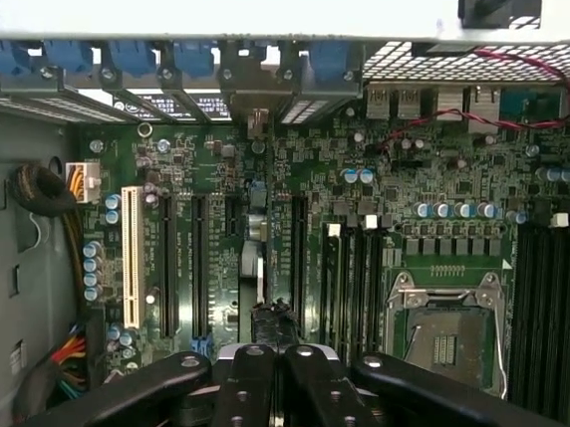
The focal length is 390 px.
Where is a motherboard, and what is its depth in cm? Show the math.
Location: (389, 229)
Edges: (84, 221), (562, 251)
Apparent size = sqrt((562 - 84)^2 + (251 - 221)^2) = 479 px
True size: about 30.0 cm
Depth = focal length * true size / apparent size = 390 * 30.0 / 479 = 24.4 cm
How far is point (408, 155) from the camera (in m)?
0.242
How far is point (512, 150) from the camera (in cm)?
24.2
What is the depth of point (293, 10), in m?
0.091
